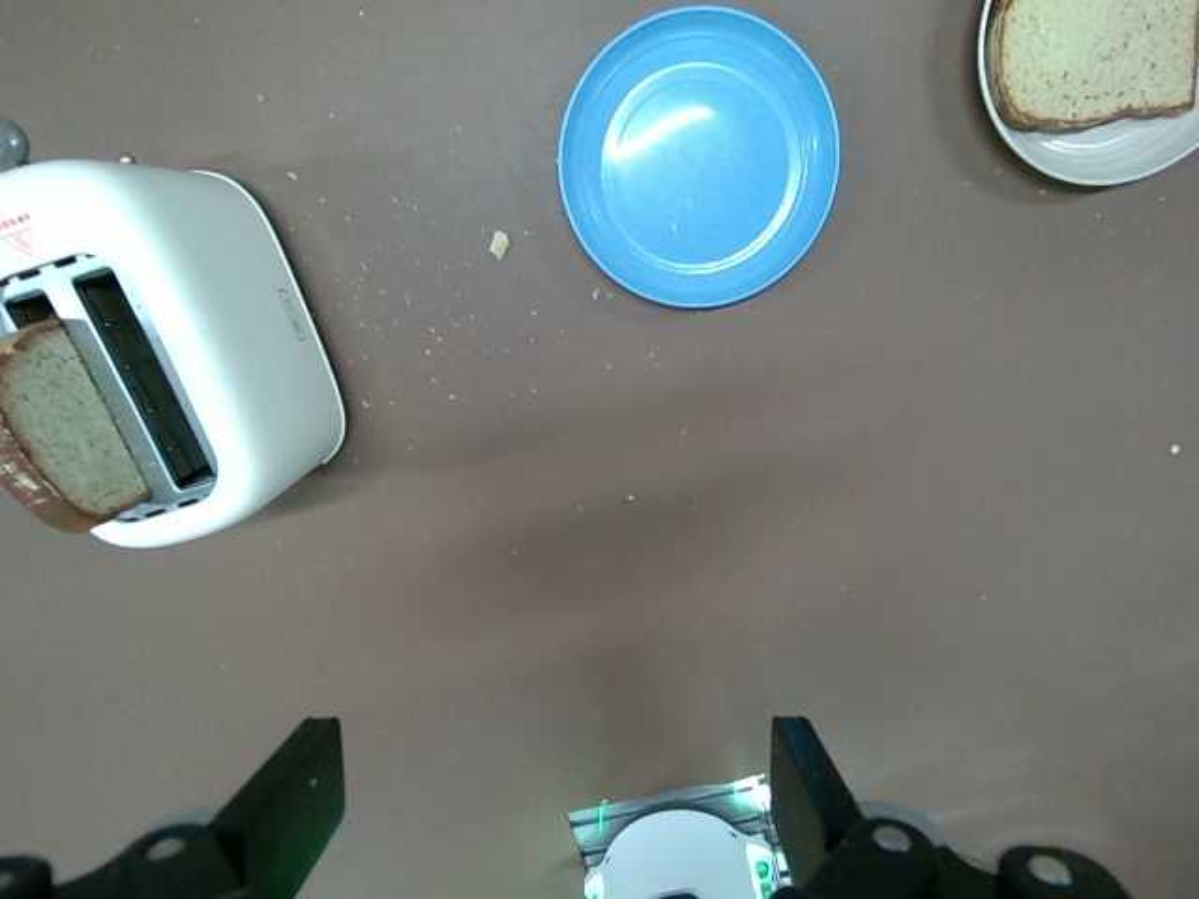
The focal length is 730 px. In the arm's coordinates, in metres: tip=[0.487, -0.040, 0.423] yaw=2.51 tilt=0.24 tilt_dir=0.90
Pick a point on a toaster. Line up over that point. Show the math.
Toaster: at (160, 263)
Where the gripper would land: (596, 361)
Gap right in the image ≈ -0.236 m
Gap up in the image ≈ 0.091 m
Image right, in the arm's axes = (cos(yaw), sin(yaw)) = (cos(2.51), sin(2.51)) = (-0.807, 0.590)
Image up, in the arm's axes = (-sin(yaw), cos(yaw)) = (-0.590, -0.807)
Move = gap right × image right + gap up × image up = -0.236 × (-0.807, 0.590) + 0.091 × (-0.590, -0.807) = (0.137, -0.213) m
Goal = tip + move = (0.487, -0.040) + (0.137, -0.213) = (0.624, -0.253) m
Distance to move = √(0.137² + (-0.213)²) = 0.253 m
Already lined up (within 0.02 m)? 0.253 ≥ 0.02, so no
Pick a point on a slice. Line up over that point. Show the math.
Slice: at (68, 467)
Where the gripper would land: (596, 361)
Gap right in the image ≈ -0.272 m
Gap up in the image ≈ -0.008 m
Image right, in the arm's axes = (cos(yaw), sin(yaw)) = (cos(2.51), sin(2.51)) = (-0.807, 0.590)
Image up, in the arm's axes = (-sin(yaw), cos(yaw)) = (-0.590, -0.807)
Move = gap right × image right + gap up × image up = -0.272 × (-0.807, 0.590) + (-0.008) × (-0.590, -0.807) = (0.224, -0.154) m
Goal = tip + move = (0.487, -0.040) + (0.224, -0.154) = (0.711, -0.194) m
Distance to move = √(0.224² + (-0.154)²) = 0.272 m
Already lined up (within 0.02 m)? 0.272 ≥ 0.02, so no
